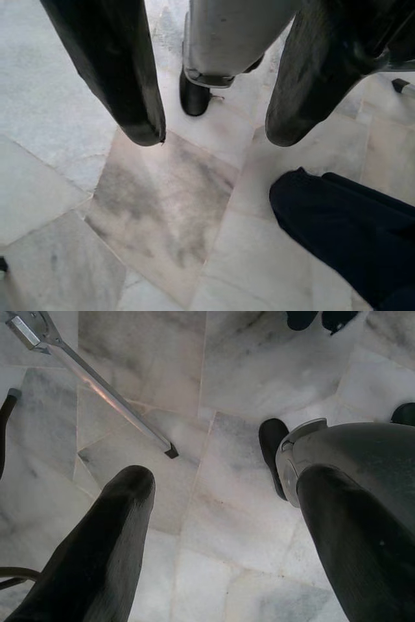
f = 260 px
[request] depth from camera for the spot at pixel 188,73
No need to be exact.
[reply] 295 mm.
[request] camera to the floor at pixel 162,214 distance pls
No need to be exact.
[reply] 617 mm.
[request] From where this photo was taken, how far away is the spot at pixel 173,44? No need to be exact.
[reply] 607 mm.
[request] What is the depth value of the spot at pixel 363,159? No need to be exact.
[reply] 658 mm.
